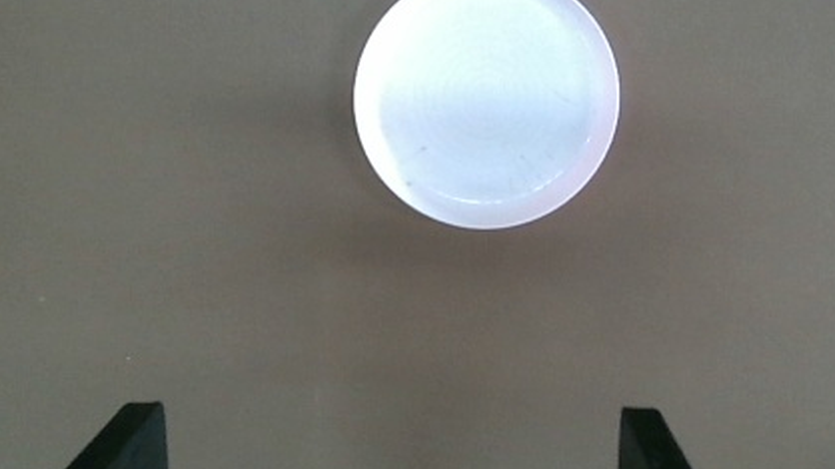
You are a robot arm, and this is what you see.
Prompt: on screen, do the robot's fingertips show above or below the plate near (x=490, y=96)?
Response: below

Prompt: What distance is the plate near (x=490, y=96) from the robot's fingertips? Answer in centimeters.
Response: 40.3 centimeters

